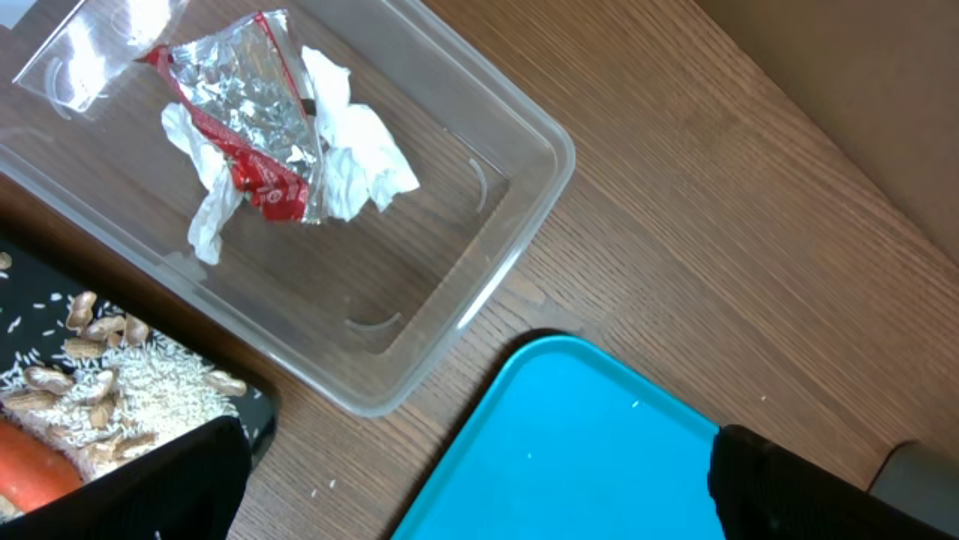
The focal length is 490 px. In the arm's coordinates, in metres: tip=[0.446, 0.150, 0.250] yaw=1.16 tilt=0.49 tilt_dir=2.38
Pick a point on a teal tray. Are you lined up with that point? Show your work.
Teal tray: at (574, 462)
Spot straight below the gripper: (413, 318)
Error right in the picture ≈ 0.121 m
Error up in the picture ≈ -0.109 m
Picture right, in the arm's axes = (cos(yaw), sin(yaw)) = (cos(1.16), sin(1.16)) = (0.399, 0.917)
Picture up, in the arm's axes = (-sin(yaw), cos(yaw)) = (-0.917, 0.399)
Move = error right * picture right + error up * picture up = 0.121 * (0.399, 0.917) + (-0.109) * (-0.917, 0.399) = (0.148, 0.067) m
Target = tip + move = (0.446, 0.150) + (0.148, 0.067) = (0.594, 0.217) m
Distance to move = sqrt(0.148^2 + 0.067^2) = 0.162 m
Lined up (within 0.02 m)? 0.162 >= 0.02, so no
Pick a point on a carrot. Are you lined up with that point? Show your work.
Carrot: at (38, 473)
Spot straight below the gripper: (413, 318)
Error right in the picture ≈ -0.220 m
Error up in the picture ≈ -0.088 m
Picture right, in the arm's axes = (cos(yaw), sin(yaw)) = (cos(1.16), sin(1.16)) = (0.399, 0.917)
Picture up, in the arm's axes = (-sin(yaw), cos(yaw)) = (-0.917, 0.399)
Move = error right * picture right + error up * picture up = -0.220 * (0.399, 0.917) + (-0.088) * (-0.917, 0.399) = (-0.007, -0.237) m
Target = tip + move = (0.446, 0.150) + (-0.007, -0.237) = (0.439, -0.087) m
Distance to move = sqrt((-0.007)^2 + (-0.237)^2) = 0.237 m
Lined up (within 0.02 m)? 0.237 >= 0.02, so no
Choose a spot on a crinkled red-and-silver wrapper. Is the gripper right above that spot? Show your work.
Crinkled red-and-silver wrapper: at (234, 74)
Spot straight below the gripper: (413, 318)
Error right in the picture ≈ -0.105 m
Error up in the picture ≈ 0.143 m
Picture right, in the arm's axes = (cos(yaw), sin(yaw)) = (cos(1.16), sin(1.16)) = (0.399, 0.917)
Picture up, in the arm's axes = (-sin(yaw), cos(yaw)) = (-0.917, 0.399)
Move = error right * picture right + error up * picture up = -0.105 * (0.399, 0.917) + 0.143 * (-0.917, 0.399) = (-0.173, -0.039) m
Target = tip + move = (0.446, 0.150) + (-0.173, -0.039) = (0.273, 0.111) m
Distance to move = sqrt((-0.173)^2 + (-0.039)^2) = 0.177 m
Lined up (within 0.02 m)? 0.177 >= 0.02, so no
